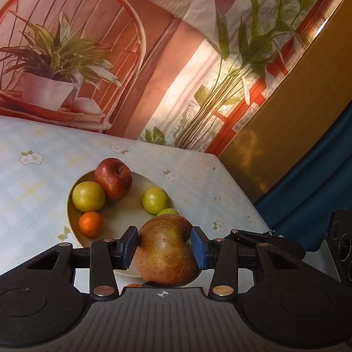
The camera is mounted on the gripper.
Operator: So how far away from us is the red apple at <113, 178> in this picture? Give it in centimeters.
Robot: Approx. 28.4 centimeters.
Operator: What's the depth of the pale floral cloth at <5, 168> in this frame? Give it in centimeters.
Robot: Approx. 23.4 centimeters.
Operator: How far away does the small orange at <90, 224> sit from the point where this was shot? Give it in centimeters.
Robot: Approx. 23.5 centimeters.
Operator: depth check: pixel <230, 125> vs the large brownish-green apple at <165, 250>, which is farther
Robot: Pixel <230, 125>.
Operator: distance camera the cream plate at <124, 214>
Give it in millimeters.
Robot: Approx. 314 millimeters.
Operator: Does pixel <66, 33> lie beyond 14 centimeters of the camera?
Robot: Yes.
